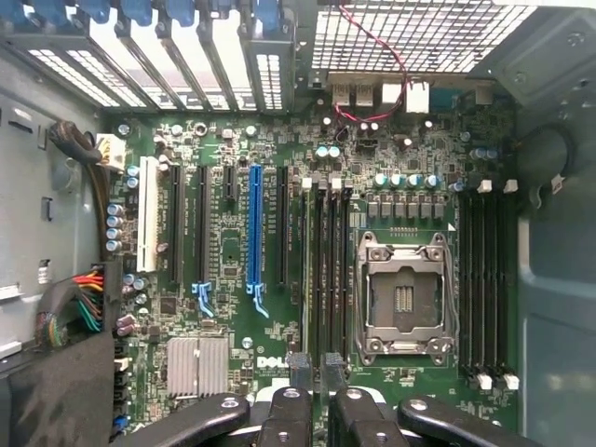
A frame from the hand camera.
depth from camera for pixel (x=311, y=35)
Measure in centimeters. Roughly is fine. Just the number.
21
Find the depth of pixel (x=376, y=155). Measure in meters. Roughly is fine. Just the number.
0.29
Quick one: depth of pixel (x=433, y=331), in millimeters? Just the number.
282
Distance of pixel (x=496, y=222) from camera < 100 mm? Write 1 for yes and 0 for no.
0
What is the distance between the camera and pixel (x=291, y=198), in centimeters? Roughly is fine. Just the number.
29
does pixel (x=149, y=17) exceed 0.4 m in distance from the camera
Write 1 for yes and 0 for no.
0
